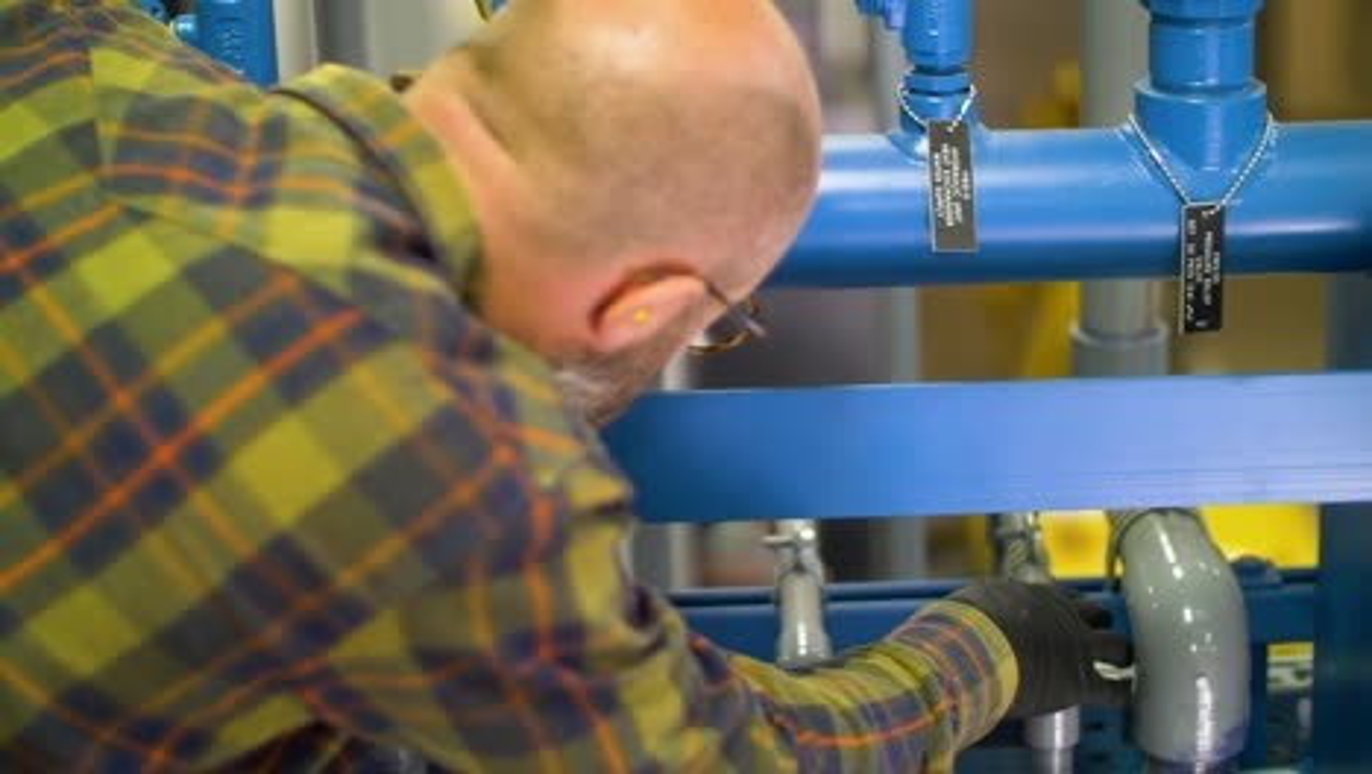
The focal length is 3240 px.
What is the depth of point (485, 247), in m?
1.83
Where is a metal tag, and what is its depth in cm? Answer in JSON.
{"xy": [951, 186], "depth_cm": 225.0}
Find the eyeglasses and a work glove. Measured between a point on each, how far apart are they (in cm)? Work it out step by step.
Eyeglasses: pixel (728, 323), depth ≈ 204.5 cm
Work glove: pixel (1053, 646), depth ≈ 225.6 cm
Offset across the image ≈ 31.8 cm
Depth offset = 225.6 - 204.5 = 21.1 cm
Straight-line distance = √(offset across the image² + depth offset²) = √(31.8² + 21.1²) = 38.2 cm
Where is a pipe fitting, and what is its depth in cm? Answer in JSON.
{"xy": [798, 599], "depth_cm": 245.7}
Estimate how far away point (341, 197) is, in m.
1.76
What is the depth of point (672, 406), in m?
2.23
